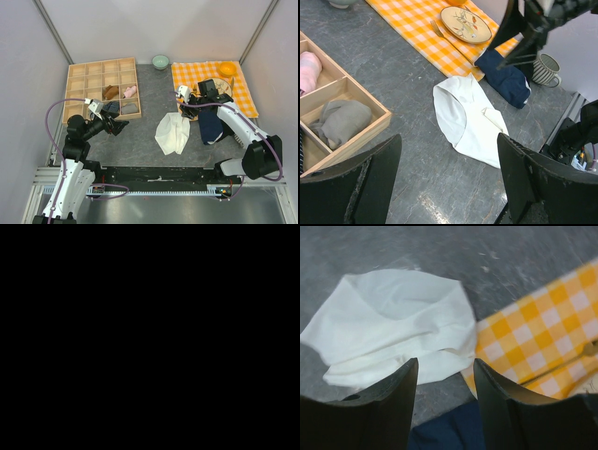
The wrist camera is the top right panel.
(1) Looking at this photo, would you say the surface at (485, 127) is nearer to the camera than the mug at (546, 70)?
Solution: yes
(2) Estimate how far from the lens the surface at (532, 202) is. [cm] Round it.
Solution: 8 cm
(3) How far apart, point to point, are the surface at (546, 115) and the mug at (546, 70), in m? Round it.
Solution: 0.15 m
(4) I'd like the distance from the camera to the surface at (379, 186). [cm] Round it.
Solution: 10 cm
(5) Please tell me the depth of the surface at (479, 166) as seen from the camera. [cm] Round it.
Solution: 41 cm
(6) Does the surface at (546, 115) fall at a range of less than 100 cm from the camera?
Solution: yes
